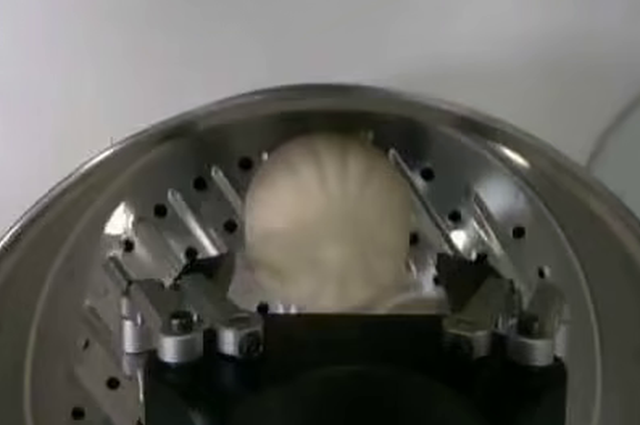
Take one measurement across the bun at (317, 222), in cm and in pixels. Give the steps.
Actual size ≈ 7.7 cm
Edge pixels: (244, 222), (413, 222)
Apparent size = 413 - 244 = 169 px
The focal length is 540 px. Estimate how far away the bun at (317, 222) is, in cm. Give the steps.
Depth = focal length * actual size / apparent size = 540 * 7.7 / 169 = 24.6 cm
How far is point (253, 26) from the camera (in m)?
0.392
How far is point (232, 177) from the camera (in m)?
0.249
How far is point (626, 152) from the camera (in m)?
0.416
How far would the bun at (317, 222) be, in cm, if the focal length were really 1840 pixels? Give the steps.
Depth = focal length * actual size / apparent size = 1840 * 7.7 / 169 = 83.8 cm
